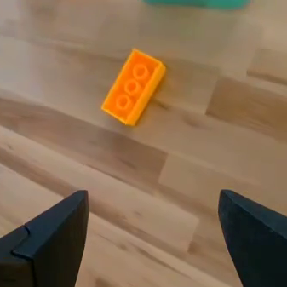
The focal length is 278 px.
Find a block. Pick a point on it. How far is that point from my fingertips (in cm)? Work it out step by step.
Where the fingertips would meet: at (157, 201), depth ≈ 10.9 cm
Block: at (132, 87), depth ≈ 26.1 cm
Ahead = object depth - fingertip depth = 26.1 - 10.9 = 15.2 cm
Right of the fingertips ≈ -0.9 cm
Down from the fingertips ≈ -8.2 cm
Straight-line distance = sqrt(ahead^2 + right^2 + down^2) = sqrt(15.2^2 + (-0.9)^2 + (-8.2)^2) = 17.3 cm
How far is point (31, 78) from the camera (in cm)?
33.4
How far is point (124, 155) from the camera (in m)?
0.282
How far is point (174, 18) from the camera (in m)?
0.271
